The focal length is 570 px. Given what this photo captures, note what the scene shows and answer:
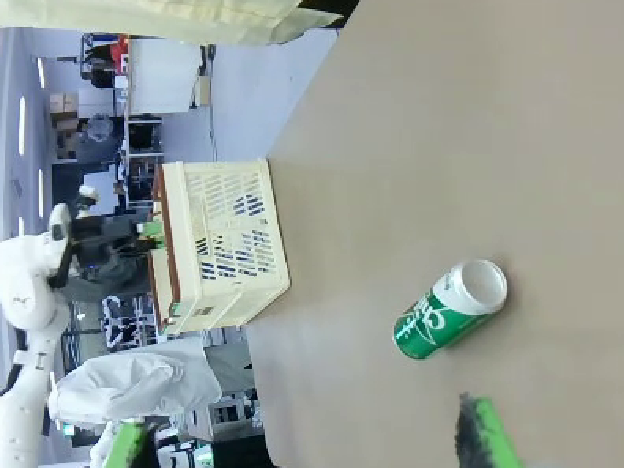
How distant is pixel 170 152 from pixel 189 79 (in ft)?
3.674

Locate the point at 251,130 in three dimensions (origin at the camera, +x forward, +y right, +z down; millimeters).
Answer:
(3298, -357, -615)

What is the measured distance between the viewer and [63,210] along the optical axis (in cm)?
95.7

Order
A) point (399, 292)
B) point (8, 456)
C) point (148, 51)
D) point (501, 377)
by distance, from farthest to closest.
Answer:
1. point (148, 51)
2. point (8, 456)
3. point (399, 292)
4. point (501, 377)

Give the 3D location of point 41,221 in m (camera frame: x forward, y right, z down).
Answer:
(4.938, -2.543, -0.144)

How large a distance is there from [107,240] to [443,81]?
2.273 feet

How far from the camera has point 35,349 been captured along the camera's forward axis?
38.75 inches

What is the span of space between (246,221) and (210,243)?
3.05 inches

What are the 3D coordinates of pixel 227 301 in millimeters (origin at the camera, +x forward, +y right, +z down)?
(1018, -153, 122)

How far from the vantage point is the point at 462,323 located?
469 mm

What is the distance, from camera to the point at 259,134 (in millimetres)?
3183

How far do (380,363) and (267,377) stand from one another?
1.748 feet

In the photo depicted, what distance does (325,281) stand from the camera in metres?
0.841

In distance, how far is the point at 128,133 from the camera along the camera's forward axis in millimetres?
4651

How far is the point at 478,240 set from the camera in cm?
50.0

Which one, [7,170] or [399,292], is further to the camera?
[7,170]

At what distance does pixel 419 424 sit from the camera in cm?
61.0

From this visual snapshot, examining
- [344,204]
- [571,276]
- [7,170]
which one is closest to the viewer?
[571,276]

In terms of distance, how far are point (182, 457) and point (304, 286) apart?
2806mm

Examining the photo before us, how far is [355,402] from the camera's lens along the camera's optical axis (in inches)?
30.33

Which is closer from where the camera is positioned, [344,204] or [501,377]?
[501,377]

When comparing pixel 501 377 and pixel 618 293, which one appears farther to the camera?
pixel 501 377

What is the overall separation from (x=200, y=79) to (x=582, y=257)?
3.958 meters
